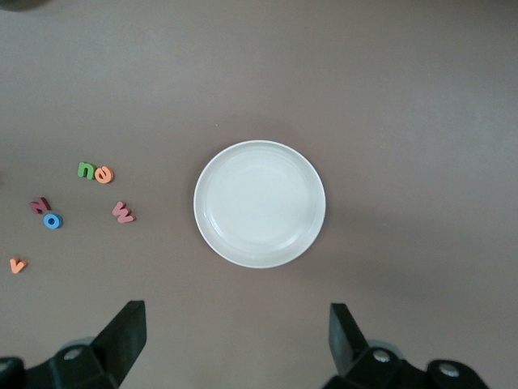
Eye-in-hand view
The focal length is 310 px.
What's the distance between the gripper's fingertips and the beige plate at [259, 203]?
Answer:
Distance is 331 mm.
